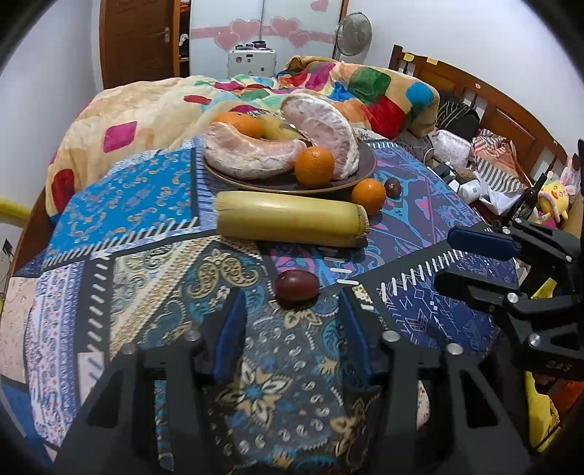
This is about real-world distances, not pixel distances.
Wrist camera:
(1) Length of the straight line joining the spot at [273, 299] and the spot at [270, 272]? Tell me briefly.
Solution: Roughly 0.020 metres.
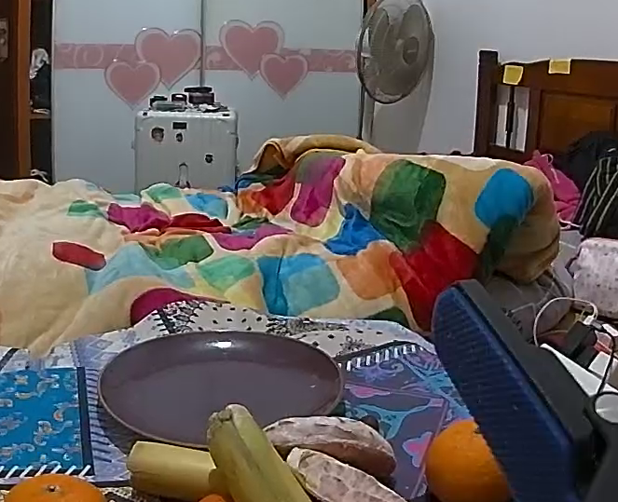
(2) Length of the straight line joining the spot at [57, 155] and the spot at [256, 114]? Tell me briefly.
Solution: Roughly 0.849 metres.
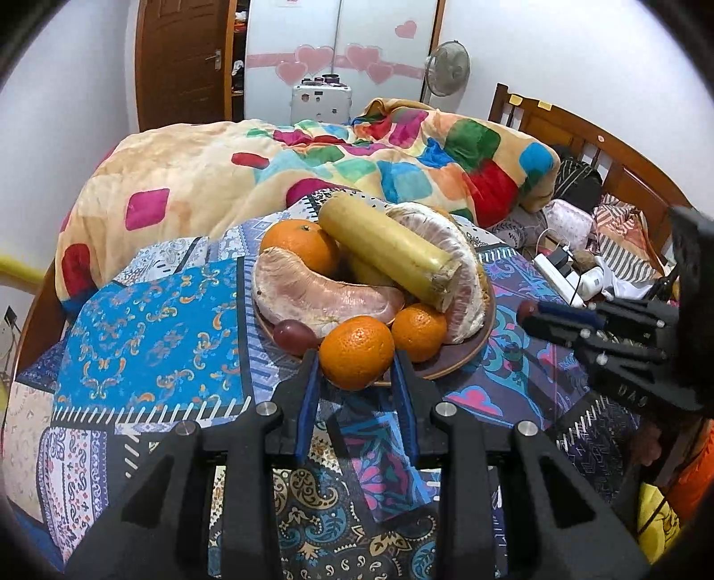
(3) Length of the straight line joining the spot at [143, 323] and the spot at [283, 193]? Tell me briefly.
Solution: Roughly 0.282 metres.
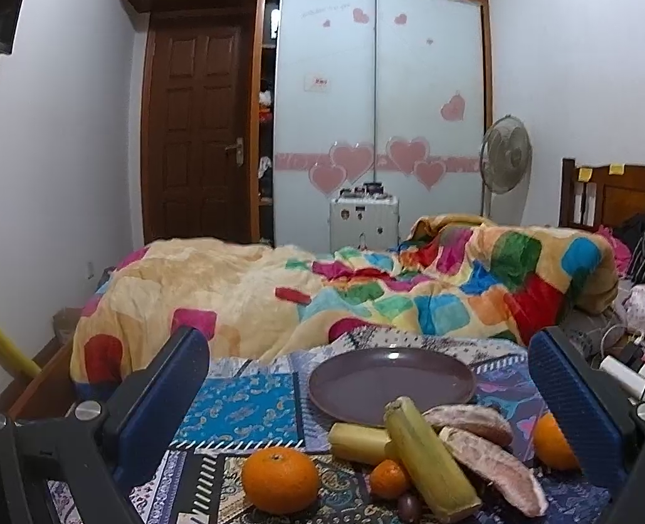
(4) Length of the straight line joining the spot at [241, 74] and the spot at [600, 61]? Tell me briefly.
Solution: Roughly 2.361 metres.
